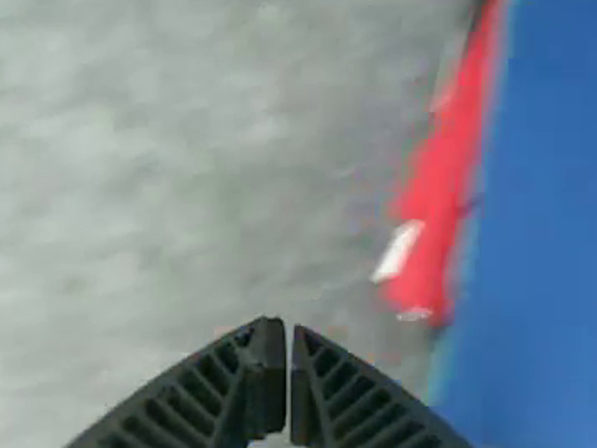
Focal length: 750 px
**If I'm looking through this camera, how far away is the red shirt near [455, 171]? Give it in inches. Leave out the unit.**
8.3

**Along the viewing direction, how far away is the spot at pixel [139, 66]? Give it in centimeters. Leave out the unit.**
25.3

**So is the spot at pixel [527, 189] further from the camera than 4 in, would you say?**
yes

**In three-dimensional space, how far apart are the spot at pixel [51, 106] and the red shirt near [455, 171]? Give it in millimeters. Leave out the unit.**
136

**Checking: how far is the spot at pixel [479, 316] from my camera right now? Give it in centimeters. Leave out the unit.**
21.3

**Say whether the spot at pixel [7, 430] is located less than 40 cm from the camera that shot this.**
yes

